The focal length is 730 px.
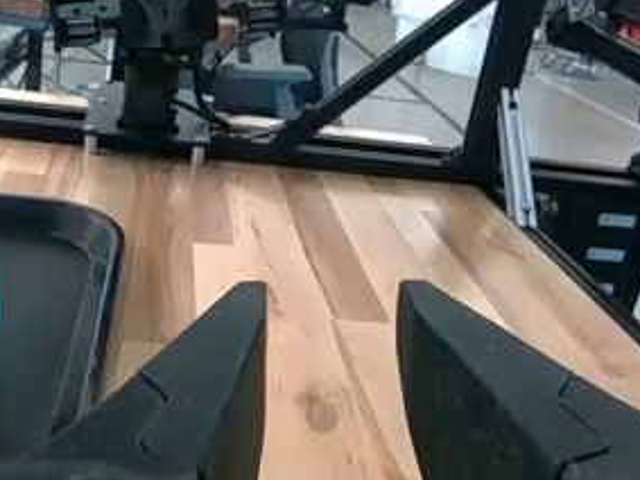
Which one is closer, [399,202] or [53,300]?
[53,300]

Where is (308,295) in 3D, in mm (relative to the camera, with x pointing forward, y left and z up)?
(524, 9, -38)

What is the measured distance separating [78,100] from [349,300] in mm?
454

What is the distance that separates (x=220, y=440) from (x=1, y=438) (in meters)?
0.316

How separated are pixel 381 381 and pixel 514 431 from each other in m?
0.378

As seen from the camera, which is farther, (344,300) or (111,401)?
(344,300)

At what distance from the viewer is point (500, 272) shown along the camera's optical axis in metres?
0.618

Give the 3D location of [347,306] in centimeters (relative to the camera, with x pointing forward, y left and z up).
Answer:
(51.6, -1.8, -4.5)

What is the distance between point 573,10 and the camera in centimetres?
106.7

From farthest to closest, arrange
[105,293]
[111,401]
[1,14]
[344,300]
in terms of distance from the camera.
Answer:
1. [1,14]
2. [344,300]
3. [105,293]
4. [111,401]

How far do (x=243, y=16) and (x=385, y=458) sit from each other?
0.356 m

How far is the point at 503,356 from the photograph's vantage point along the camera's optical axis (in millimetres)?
83

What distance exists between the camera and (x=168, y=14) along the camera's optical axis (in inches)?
20.46

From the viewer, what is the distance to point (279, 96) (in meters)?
2.046

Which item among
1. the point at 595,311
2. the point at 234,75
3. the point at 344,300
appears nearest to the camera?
the point at 344,300

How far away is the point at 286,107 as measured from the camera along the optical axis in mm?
2058

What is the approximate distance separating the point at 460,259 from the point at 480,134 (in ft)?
0.743

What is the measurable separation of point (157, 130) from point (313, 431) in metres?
0.436

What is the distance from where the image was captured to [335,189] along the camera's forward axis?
740 mm

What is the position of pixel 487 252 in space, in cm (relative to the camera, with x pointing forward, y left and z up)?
(65.5, -14.5, -1.0)

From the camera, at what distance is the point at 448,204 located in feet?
2.473

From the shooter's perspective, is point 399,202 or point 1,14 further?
point 1,14

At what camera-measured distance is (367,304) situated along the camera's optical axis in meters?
0.525
